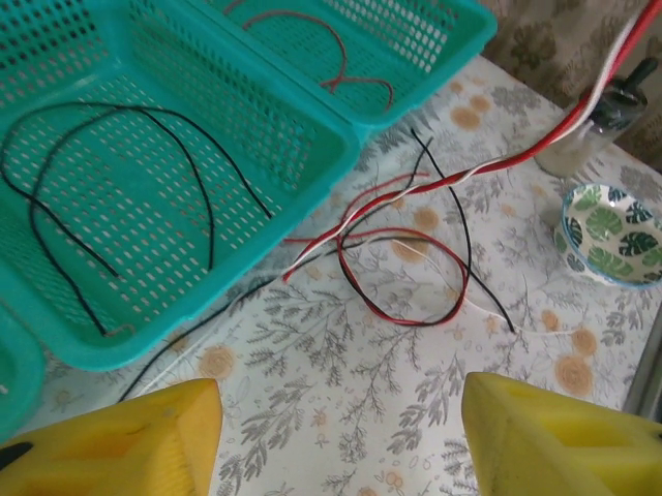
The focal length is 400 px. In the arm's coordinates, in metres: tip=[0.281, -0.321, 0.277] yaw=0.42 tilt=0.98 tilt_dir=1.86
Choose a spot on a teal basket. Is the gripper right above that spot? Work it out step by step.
Teal basket: at (120, 186)
Spot straight below the gripper: (282, 453)
Offset right in the image ≈ -0.170 m
Offset up in the image ≈ 0.232 m
Image right, in the arm's axes = (cos(yaw), sin(yaw)) = (cos(0.42), sin(0.42)) = (0.913, 0.408)
Image up, in the arm's axes = (-sin(yaw), cos(yaw)) = (-0.408, 0.913)
Move = offset right · image right + offset up · image up = -0.170 · (0.913, 0.408) + 0.232 · (-0.408, 0.913) = (-0.250, 0.142) m
Goal = tip + move = (0.281, -0.321) + (-0.250, 0.142) = (0.031, -0.179) m
Length of the move = √((-0.250)² + 0.142²) = 0.288 m
Lined up (within 0.02 m)? 0.288 ≥ 0.02, so no
